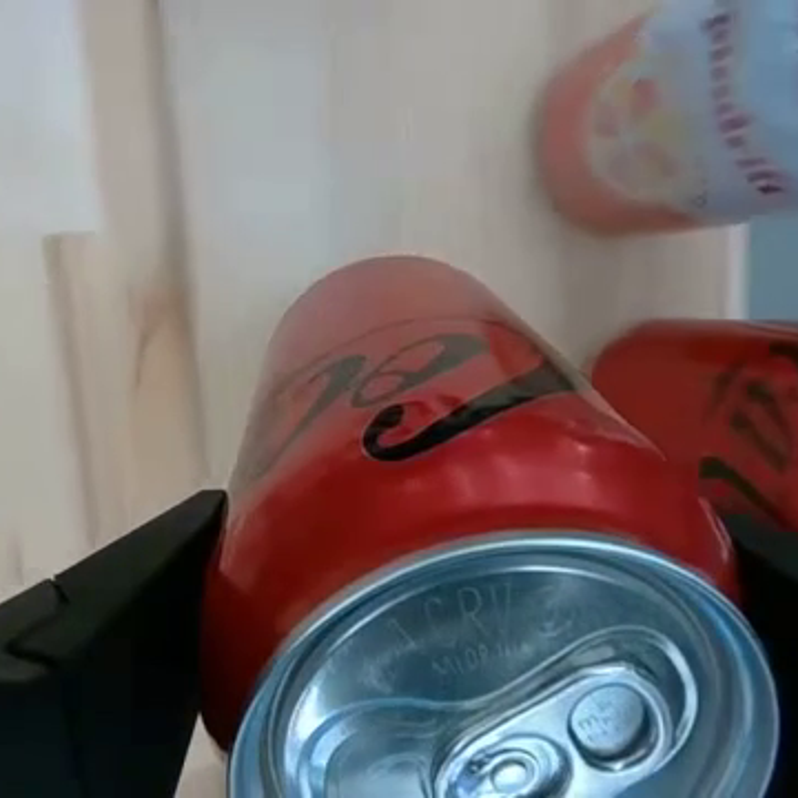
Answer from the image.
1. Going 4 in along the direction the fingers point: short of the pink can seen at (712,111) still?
No
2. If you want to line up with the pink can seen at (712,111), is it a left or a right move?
right
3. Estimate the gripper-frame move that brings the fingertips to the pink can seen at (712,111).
2.5 in right, 2.4 in up, 3.2 in forward
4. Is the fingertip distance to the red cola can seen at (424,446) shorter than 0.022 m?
No
